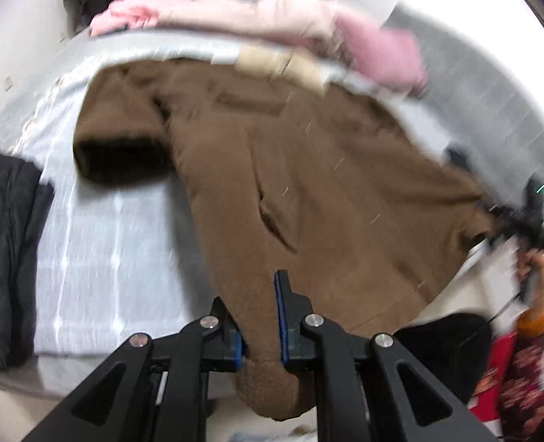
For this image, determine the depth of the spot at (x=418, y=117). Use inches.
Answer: 34 inches.
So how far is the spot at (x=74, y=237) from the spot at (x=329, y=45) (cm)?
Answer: 101 centimeters.
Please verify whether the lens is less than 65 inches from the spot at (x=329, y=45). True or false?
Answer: True.
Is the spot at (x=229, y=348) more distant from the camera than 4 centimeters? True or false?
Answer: True.
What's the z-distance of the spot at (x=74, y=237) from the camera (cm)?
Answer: 19 centimeters.
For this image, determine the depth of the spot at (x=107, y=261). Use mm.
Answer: 189 millimeters.
